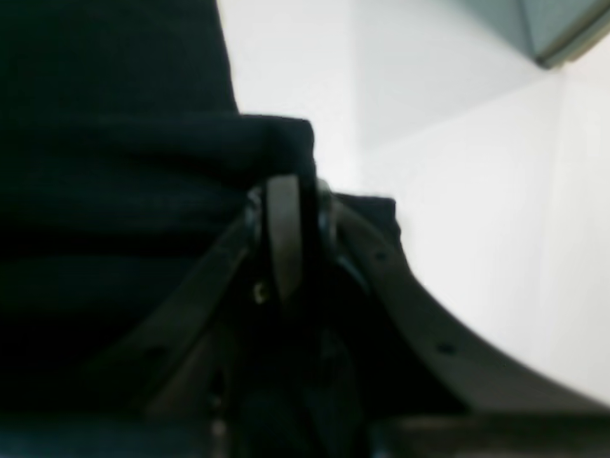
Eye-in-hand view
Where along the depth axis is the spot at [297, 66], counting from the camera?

20.0 cm

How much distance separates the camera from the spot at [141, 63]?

16.8 cm

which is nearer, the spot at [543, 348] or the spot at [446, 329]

the spot at [446, 329]

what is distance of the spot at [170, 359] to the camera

5.5 cm

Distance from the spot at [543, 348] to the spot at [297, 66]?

20.2 cm

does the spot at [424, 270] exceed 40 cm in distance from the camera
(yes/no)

no

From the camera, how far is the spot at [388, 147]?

19.7 cm

